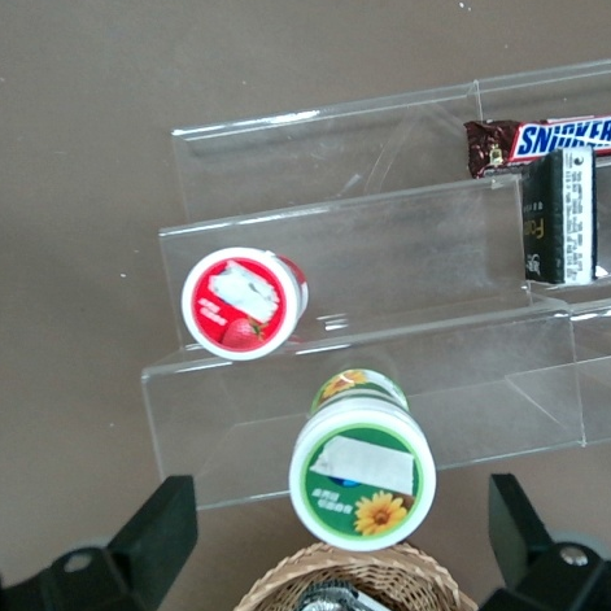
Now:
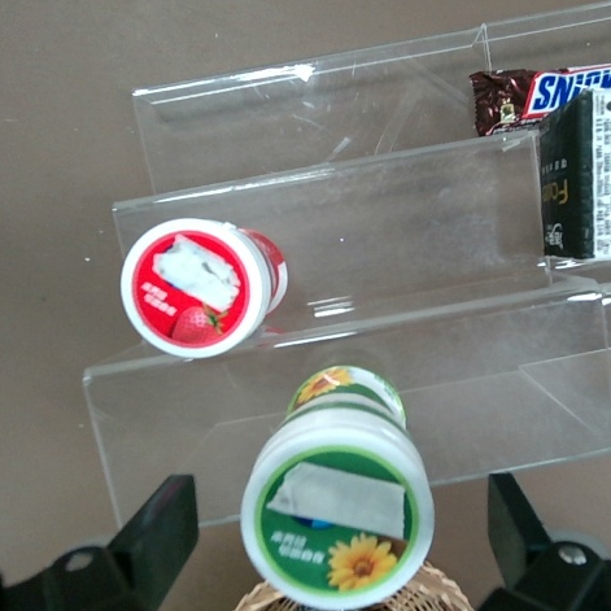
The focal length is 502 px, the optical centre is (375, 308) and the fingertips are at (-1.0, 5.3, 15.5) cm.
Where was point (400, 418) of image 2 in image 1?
[406, 409]
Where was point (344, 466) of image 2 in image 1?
[368, 439]
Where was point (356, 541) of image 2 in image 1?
[376, 497]
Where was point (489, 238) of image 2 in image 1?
[479, 264]
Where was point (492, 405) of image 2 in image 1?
[480, 403]
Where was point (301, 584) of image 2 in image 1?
[334, 530]
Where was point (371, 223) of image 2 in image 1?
[379, 250]
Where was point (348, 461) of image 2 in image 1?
[371, 435]
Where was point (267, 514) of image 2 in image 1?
[310, 475]
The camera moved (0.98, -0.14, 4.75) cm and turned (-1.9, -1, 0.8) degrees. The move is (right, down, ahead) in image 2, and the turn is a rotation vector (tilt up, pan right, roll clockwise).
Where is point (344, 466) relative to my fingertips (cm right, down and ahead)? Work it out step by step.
In image 1: (368, 439)
Lens distortion: small
Without the rotation = (368, 439) rotated by (1.9, 1, -0.8) degrees = (378, 421)
Shift in y = 421 - 466 = -45 px
Pixels from centre = 421 - 308 = 113 px
Depth = (focal length · move down - pixels from centre · move ahead) / shift = (502 · (-0.14) - 113 · 4.75) / (-45) = (-70.28 - 536.75) / (-45) = -607.03 / (-45) = 13.5 cm
Right of the camera = (x - centre x) · depth / focal length = (344 - 375) · 13.5 / 502 = -0.8 cm
Down from the camera = (y - centre y) · depth / focal length = (466 - 308) · 13.5 / 502 = 4.2 cm
From the fingertips = (right, down, depth) - fingertips = (-0.8, 4.2, 13.5) - (-1.0, 5.3, 15.5) = (0.2, -1.1, -2.0) cm
Between the fingers? maybe
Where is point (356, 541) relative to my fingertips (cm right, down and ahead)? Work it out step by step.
In image 1: (376, 497)
Lens distortion: small
Without the rotation = (376, 497) rotated by (1.9, 1, -0.8) degrees = (387, 478)
Shift in y = 478 - 541 = -63 px
Pixels from centre = 478 - 308 = 170 px
Depth = (focal length · move down - pixels from centre · move ahead) / shift = (502 · (-0.14) - 170 · 4.75) / (-63) = (-70.28 - 807.5) / (-63) = -877.78 / (-63) = 13.9 cm
Right of the camera = (x - centre x) · depth / focal length = (356 - 375) · 13.9 / 502 = -0.5 cm
Down from the camera = (y - centre y) · depth / focal length = (541 - 308) · 13.9 / 502 = 6.5 cm
From the fingertips = (right, down, depth) - fingertips = (-0.5, 6.5, 13.9) - (-1.0, 5.3, 15.5) = (0.5, 1.2, -1.6) cm
Between the fingers? yes
